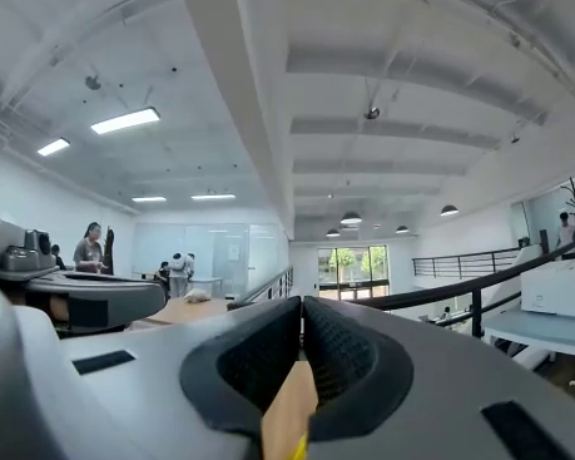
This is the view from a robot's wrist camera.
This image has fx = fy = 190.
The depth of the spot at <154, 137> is 337 cm.
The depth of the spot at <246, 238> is 557 cm.
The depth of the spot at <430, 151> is 359 cm.
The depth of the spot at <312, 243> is 673 cm.
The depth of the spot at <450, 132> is 290 cm.
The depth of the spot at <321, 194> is 573 cm.
